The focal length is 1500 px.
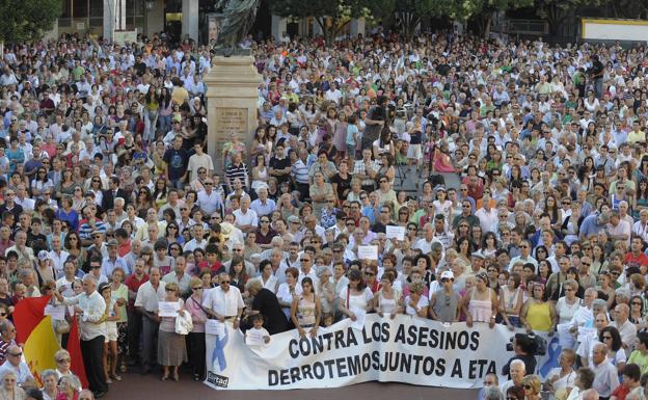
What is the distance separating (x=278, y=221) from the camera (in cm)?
2017

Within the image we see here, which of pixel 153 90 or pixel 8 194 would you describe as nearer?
pixel 8 194

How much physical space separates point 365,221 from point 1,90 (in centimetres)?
1369

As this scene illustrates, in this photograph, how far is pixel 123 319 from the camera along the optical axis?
17562 millimetres

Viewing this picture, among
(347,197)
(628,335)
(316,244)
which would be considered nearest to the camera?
(628,335)

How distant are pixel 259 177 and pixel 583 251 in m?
6.75

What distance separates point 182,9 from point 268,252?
40.2 m

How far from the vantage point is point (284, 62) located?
37.9m

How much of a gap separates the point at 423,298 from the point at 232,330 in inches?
88.8

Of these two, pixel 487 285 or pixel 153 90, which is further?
pixel 153 90

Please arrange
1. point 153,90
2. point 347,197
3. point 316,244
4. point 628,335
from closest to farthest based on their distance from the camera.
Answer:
point 628,335 → point 316,244 → point 347,197 → point 153,90

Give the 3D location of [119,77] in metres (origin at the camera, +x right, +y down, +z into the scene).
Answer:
(-4.47, -2.68, 32.94)

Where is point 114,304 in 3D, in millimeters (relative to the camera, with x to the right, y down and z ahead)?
(-2392, 1199, 17188)

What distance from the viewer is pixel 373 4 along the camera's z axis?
168ft

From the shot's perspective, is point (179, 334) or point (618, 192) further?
point (618, 192)

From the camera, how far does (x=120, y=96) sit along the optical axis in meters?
31.0

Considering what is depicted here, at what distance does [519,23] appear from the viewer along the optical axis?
6650cm

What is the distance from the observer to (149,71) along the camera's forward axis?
3394 cm

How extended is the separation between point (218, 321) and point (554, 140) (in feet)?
37.2

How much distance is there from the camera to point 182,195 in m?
21.6

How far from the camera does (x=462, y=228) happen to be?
20.2m

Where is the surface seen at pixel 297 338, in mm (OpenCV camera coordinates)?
(-305, 1589, 17297)

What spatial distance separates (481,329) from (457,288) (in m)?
0.77
